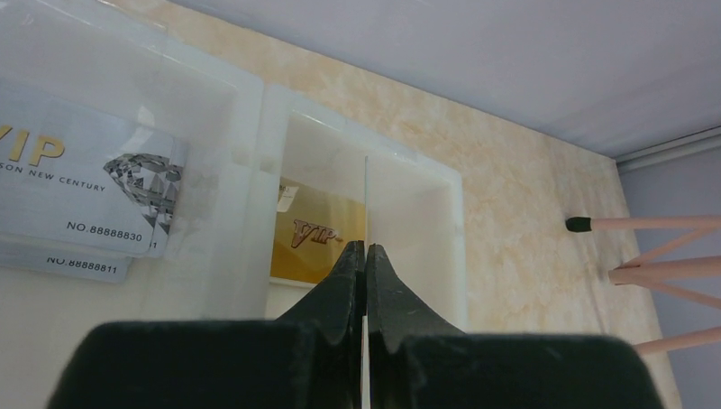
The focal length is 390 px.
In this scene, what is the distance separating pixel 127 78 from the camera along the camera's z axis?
0.442ft

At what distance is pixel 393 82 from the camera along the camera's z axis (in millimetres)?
328

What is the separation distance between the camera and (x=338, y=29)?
0.885ft

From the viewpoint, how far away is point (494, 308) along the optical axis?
0.345 metres

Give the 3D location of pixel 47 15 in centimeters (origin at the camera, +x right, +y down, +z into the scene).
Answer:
(-8.8, -5.3, 10.9)

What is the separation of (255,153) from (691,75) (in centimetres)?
51.5

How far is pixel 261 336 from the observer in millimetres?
33

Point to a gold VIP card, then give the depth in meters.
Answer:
(314, 245), 0.215 meters

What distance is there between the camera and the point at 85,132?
150 mm

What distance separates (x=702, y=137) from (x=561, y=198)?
34.0 centimetres

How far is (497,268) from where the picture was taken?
14.28 inches

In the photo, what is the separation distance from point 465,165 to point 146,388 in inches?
14.26

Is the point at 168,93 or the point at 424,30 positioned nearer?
the point at 168,93

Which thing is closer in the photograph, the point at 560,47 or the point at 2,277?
the point at 2,277

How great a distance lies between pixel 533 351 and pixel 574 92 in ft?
1.539

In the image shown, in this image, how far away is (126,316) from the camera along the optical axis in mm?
169

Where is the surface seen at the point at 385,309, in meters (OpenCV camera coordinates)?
(0.005, 0.023, 0.084)

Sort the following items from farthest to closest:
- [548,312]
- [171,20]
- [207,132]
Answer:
[548,312] > [171,20] > [207,132]
